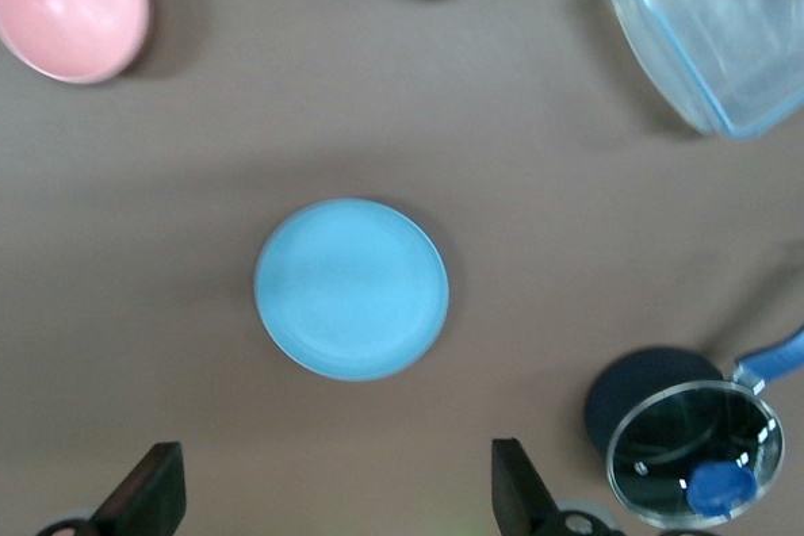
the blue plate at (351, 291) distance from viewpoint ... 571 millimeters.
